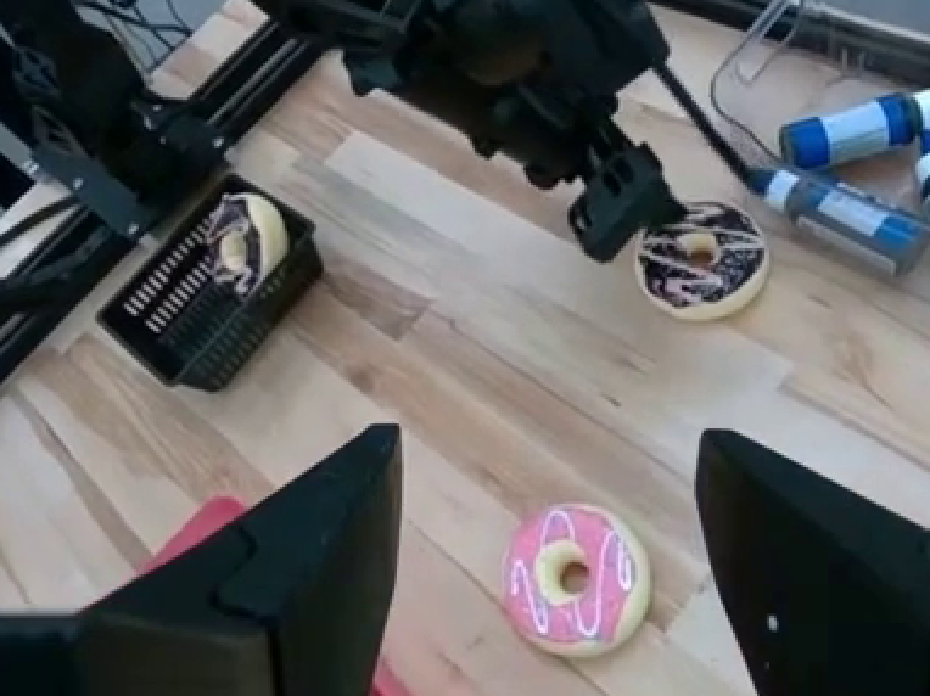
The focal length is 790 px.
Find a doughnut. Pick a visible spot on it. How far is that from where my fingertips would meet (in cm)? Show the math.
Where the fingertips would meet: pixel (555, 460), depth ≈ 10.9 cm
Doughnut: pixel (578, 624), depth ≈ 41.6 cm
Forward = object depth - fingertip depth = 41.6 - 10.9 = 30.7 cm
Right of the fingertips ≈ 4.2 cm
Down from the fingertips ≈ 13.9 cm
Straight-line distance = √(forward² + right² + down²) = √(30.7² + 4.2² + 13.9²) = 34.0 cm
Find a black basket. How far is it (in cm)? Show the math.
Location: (193, 332)
Edge pixels: (147, 365), (290, 210)
Span in pixels = √((290 - 147)² + (365 - 210)²) = 211 px
Physical span ≈ 15.9 cm
Distance = focal length · physical span / span in pixels = 790 · 15.9 / 211 = 59.5 cm
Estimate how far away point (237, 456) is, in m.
0.569
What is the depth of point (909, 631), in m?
0.062
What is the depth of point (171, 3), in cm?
151.6
